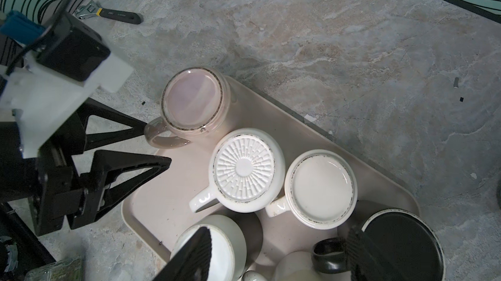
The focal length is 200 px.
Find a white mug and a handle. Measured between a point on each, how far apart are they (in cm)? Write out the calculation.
White mug: pixel (246, 165), depth: about 23.1 cm
Handle: pixel (155, 127), depth: about 25.3 cm
Difference in the image plane: about 12.6 cm
Depth difference = 25.3 - 23.1 = 2.2 cm
Distance = sqrt(difference in the image plane^2 + depth difference^2) = sqrt(12.6^2 + 2.2^2) = 12.8 cm
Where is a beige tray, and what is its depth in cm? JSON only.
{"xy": [157, 214], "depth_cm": 31.1}
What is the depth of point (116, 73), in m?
0.152
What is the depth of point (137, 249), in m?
0.304
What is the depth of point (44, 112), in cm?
13.4
